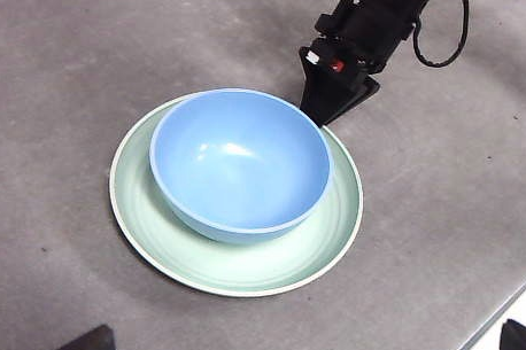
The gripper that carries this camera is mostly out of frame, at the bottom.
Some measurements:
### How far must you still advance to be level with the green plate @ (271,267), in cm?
~25.7 centimeters

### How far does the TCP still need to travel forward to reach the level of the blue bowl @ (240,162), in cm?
~33.4 centimeters

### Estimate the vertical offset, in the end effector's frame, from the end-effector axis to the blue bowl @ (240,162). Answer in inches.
Down 1.9 inches

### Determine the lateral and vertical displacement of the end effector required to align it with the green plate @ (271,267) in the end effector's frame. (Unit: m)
Left 0.030 meters / down 0.111 meters

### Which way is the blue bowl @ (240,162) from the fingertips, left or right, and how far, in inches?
Left 2.4 inches

